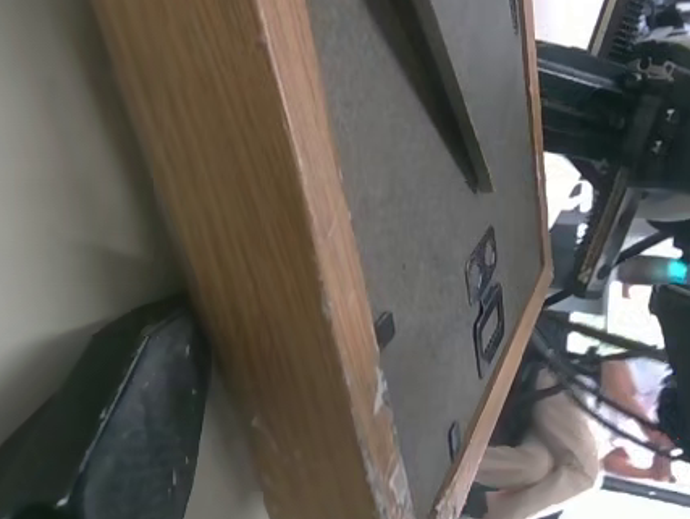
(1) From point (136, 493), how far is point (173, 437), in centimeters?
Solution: That's roughly 0.9cm.
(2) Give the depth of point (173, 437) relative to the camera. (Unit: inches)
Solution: Roughly 3.0in.
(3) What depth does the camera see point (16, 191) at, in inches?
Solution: I'd estimate 2.9in.
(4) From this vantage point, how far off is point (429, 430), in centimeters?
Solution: It's roughly 11.7cm from the lens.
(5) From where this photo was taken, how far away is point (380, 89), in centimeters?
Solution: Around 9.5cm.
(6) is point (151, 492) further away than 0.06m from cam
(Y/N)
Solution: Y
